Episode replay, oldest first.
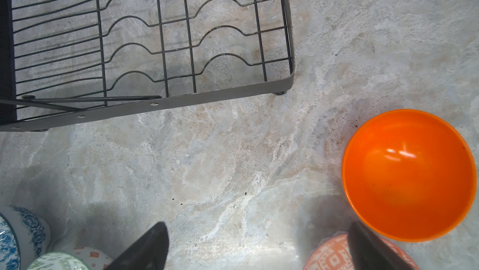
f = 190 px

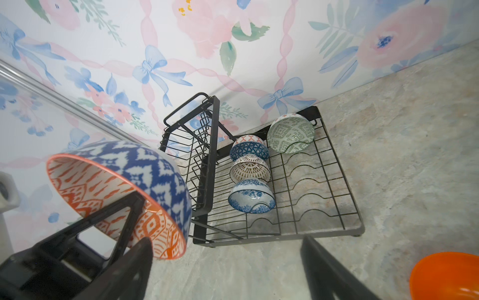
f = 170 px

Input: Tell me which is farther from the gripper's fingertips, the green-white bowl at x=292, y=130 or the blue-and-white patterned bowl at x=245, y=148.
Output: the green-white bowl
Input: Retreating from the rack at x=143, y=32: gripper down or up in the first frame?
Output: down
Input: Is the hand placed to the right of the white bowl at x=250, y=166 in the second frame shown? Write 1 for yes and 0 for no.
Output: 0
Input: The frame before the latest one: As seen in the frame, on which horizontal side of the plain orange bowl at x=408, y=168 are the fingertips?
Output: left
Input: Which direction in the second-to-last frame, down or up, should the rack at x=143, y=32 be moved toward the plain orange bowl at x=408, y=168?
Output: down
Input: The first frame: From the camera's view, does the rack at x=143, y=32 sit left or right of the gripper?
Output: left
